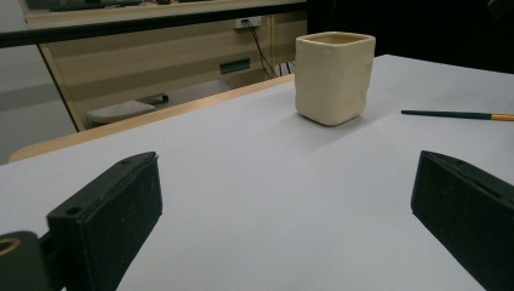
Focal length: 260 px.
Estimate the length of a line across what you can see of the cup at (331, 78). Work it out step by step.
Real size: about 9.6 cm
Endpoints: (294, 77), (368, 80)
Size in the image = sqrt((368 - 294)^2 + (80 - 77)^2) = 74 px
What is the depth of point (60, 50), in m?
1.10
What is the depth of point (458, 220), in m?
0.07
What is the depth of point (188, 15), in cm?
106.2
